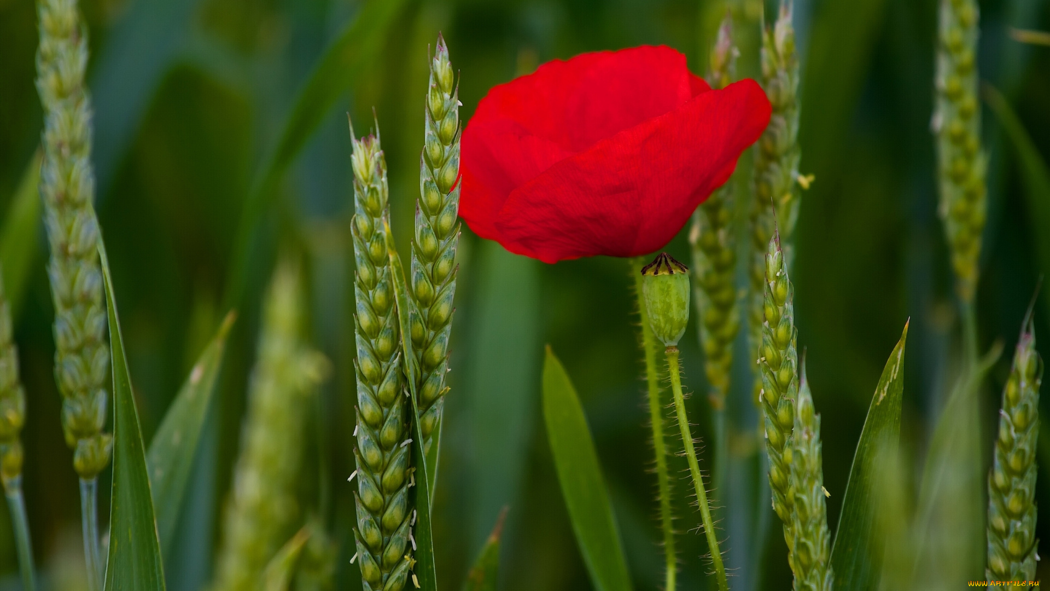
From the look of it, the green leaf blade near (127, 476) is 28.2 cm from the camera.
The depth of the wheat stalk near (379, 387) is 25.8 cm.
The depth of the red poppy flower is 27.4 cm.
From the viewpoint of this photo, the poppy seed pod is 28.0 cm away.
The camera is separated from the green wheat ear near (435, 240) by 25.7 cm.
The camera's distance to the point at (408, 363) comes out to 25.5 cm.
